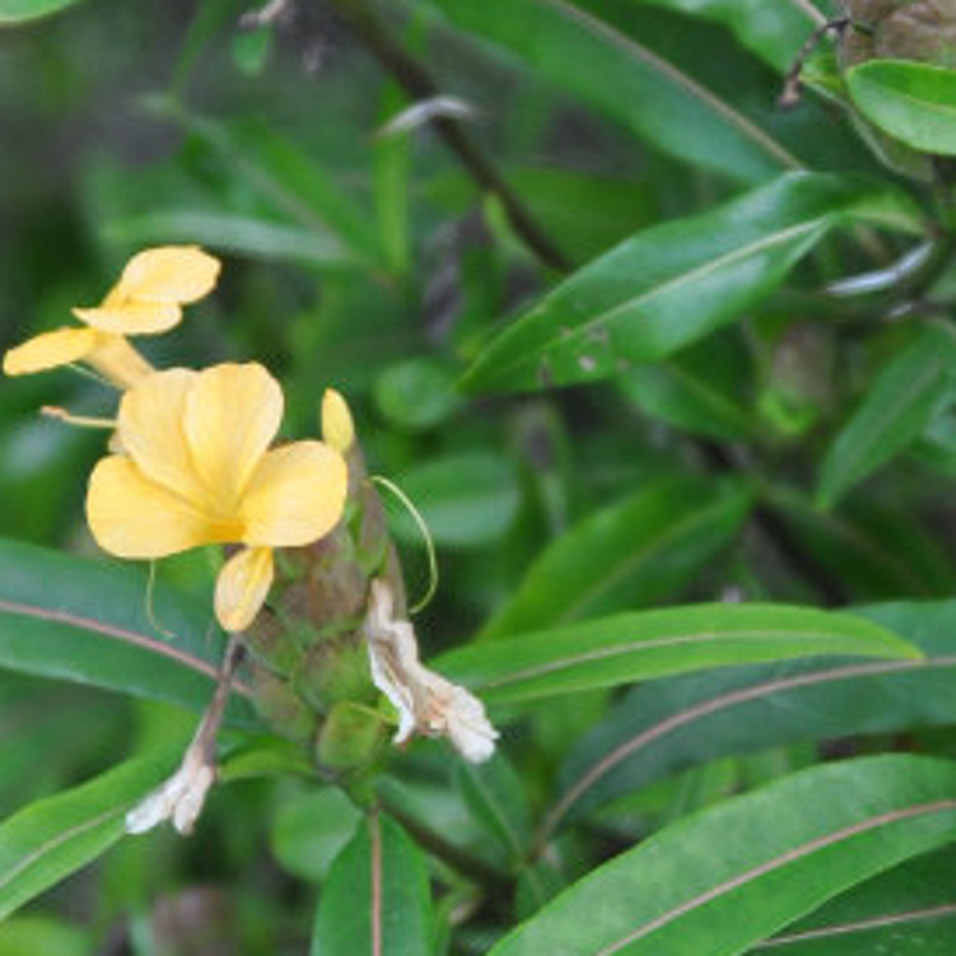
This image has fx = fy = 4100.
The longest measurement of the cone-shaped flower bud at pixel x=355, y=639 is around 1.8 in.
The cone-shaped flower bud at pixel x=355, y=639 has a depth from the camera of 20.6 in.
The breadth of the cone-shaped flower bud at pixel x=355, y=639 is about 0.8 in.
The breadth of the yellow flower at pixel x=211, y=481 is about 1.1 in.
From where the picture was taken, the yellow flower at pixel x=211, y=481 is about 19.5 in away.
